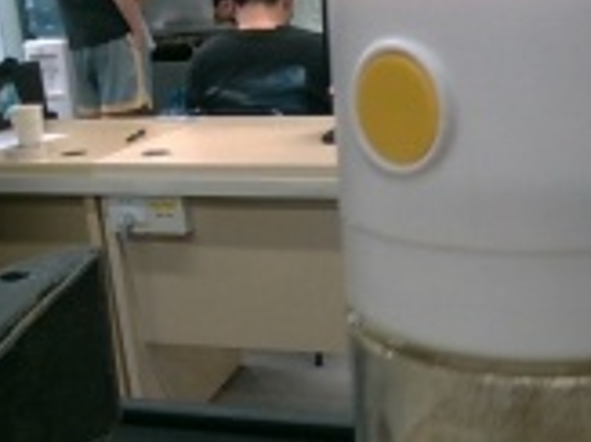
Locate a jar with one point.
x=538, y=335
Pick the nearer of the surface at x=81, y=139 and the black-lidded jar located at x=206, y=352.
I don't see a black-lidded jar.
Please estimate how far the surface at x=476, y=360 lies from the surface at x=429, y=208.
20 mm
